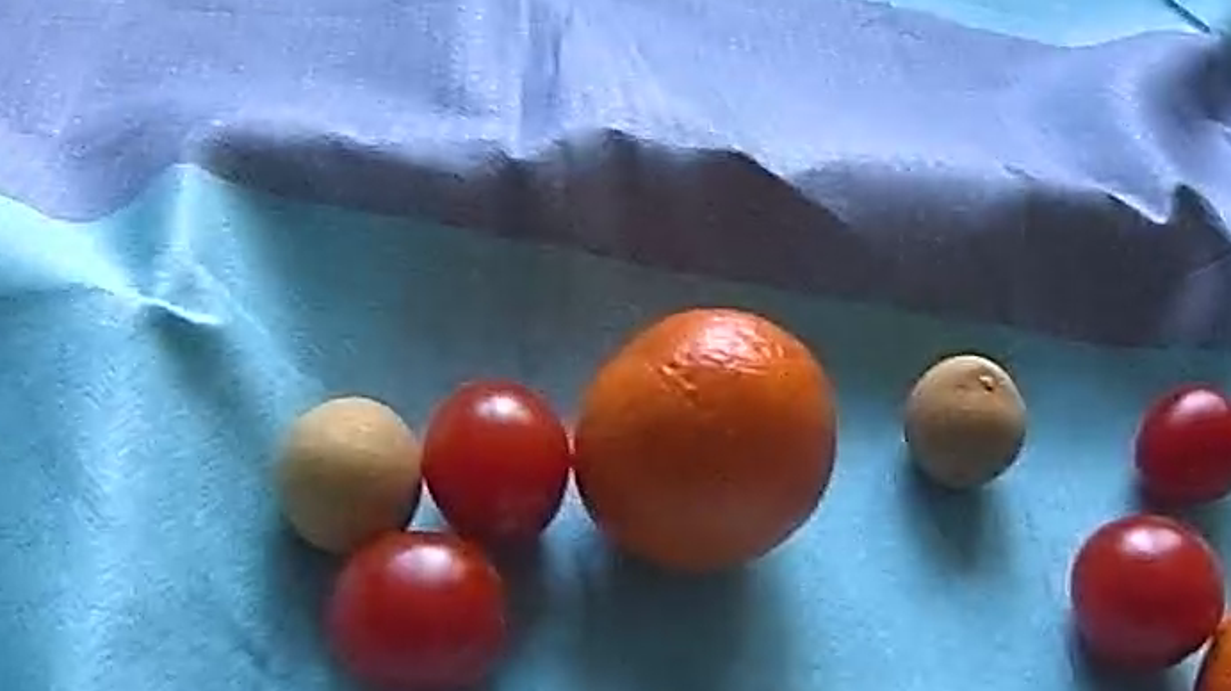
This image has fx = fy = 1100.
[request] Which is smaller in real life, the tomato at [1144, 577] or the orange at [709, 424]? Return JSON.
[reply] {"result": "tomato"}
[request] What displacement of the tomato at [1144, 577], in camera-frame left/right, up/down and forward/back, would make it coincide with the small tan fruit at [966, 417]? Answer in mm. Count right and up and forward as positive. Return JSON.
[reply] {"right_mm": -32, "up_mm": 31, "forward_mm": 17}
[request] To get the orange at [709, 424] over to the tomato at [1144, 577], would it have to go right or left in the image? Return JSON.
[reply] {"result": "right"}
